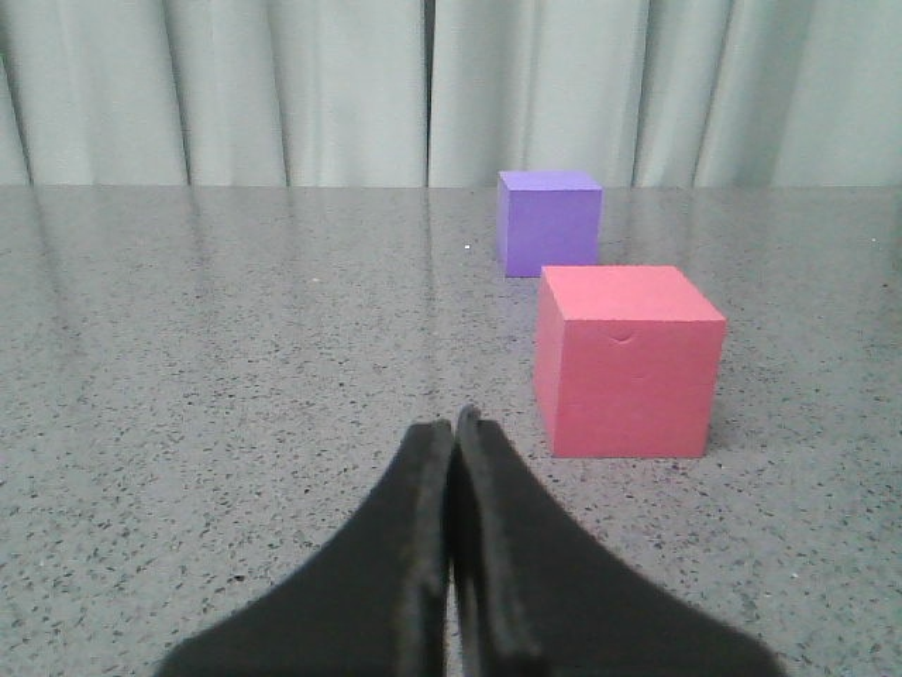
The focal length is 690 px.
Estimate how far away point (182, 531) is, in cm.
23.4
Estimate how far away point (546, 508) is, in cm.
8.3
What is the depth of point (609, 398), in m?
0.267
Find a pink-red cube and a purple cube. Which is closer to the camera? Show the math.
Pink-red cube: at (627, 334), depth ≈ 25.6 cm
Purple cube: at (550, 210), depth ≈ 44.7 cm
Depths: 25.6 < 44.7
Closer: pink-red cube
